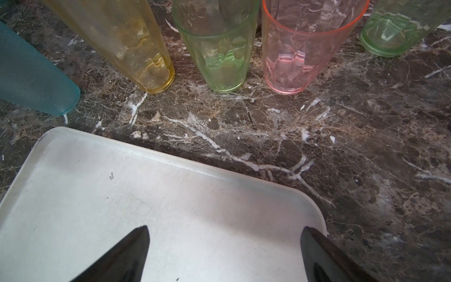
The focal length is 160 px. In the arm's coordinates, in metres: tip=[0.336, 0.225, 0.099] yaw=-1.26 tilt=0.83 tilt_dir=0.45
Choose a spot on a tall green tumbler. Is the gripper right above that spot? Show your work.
Tall green tumbler: at (401, 21)
Spot straight below the gripper: (233, 224)
Offset right in the picture ≈ 0.191 m
Offset up in the picture ≈ 0.193 m
Picture right, in the arm's axes = (cos(yaw), sin(yaw)) = (cos(-1.26), sin(-1.26)) = (0.306, -0.952)
Picture up, in the arm's axes = (-sin(yaw), cos(yaw)) = (0.952, 0.306)
Move = offset right * picture right + offset up * picture up = 0.191 * (0.306, -0.952) + 0.193 * (0.952, 0.306) = (0.242, -0.123) m
Target = tip + move = (0.336, 0.225) + (0.242, -0.123) = (0.578, 0.102) m
Distance to move = sqrt(0.242^2 + (-0.123)^2) = 0.271 m
Lined up (within 0.02 m)? 0.271 >= 0.02, so no
